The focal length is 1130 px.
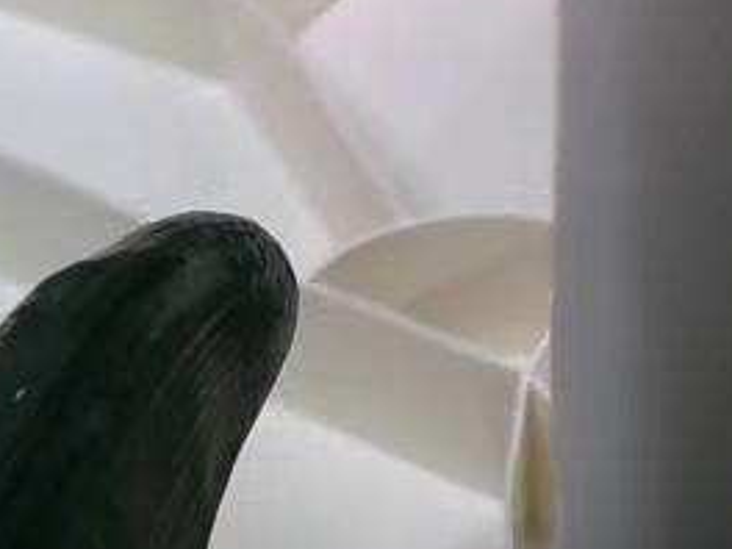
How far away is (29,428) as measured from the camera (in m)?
0.067

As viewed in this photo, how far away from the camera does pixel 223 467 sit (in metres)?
0.090

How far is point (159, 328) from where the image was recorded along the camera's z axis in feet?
0.247

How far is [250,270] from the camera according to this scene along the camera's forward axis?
9.1 centimetres

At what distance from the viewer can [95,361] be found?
0.072 meters

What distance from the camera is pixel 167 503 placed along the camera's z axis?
75mm
